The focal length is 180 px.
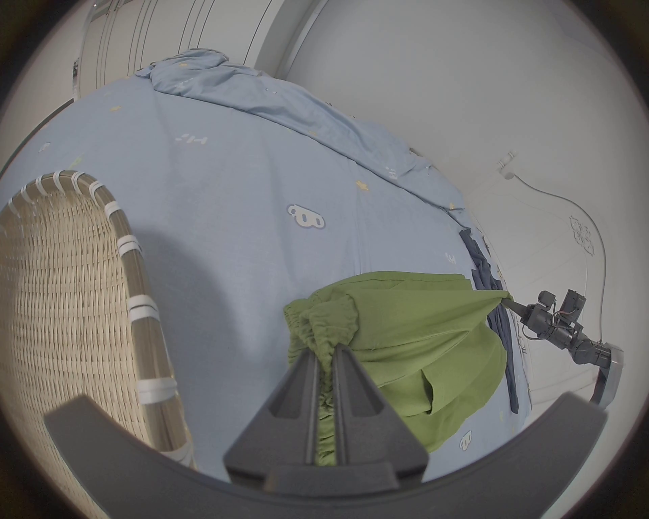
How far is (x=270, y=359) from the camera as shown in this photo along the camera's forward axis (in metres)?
0.123

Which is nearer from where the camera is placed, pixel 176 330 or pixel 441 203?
pixel 176 330

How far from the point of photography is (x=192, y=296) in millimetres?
117

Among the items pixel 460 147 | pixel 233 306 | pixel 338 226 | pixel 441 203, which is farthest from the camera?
pixel 460 147

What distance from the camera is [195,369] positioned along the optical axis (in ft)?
0.306

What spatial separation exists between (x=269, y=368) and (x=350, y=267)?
0.143 metres

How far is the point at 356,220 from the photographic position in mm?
270

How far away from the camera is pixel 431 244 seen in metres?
0.385

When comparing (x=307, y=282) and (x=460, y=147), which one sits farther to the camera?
(x=460, y=147)

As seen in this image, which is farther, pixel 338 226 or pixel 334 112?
pixel 334 112

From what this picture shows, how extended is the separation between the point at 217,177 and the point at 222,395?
0.229m

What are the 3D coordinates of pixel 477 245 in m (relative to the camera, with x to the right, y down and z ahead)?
(0.664, -0.060, 0.609)

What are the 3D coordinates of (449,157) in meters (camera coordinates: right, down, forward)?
(1.163, -0.952, 1.268)

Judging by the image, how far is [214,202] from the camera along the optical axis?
16.7cm

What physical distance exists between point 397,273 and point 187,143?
0.373m

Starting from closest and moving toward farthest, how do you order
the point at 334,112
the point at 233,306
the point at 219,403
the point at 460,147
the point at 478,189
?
the point at 219,403 < the point at 233,306 < the point at 334,112 < the point at 478,189 < the point at 460,147

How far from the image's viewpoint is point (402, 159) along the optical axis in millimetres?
487

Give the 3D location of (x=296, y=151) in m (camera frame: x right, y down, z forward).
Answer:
(-0.054, -0.207, 0.301)

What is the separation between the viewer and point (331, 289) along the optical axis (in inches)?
6.90

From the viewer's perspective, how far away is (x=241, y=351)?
116 mm

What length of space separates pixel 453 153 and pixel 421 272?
170.1cm

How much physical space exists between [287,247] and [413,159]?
2.049 feet

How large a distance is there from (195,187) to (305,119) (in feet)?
1.143
